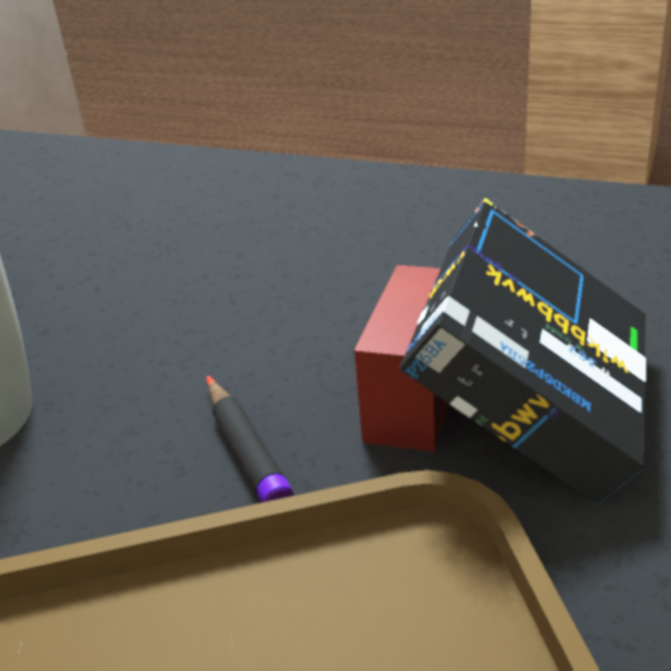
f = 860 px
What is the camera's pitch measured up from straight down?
57°
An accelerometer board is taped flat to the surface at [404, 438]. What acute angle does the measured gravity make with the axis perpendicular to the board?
90°
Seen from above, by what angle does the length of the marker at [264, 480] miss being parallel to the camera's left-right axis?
66°
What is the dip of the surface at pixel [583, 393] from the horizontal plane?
35°
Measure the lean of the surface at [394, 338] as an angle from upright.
90°
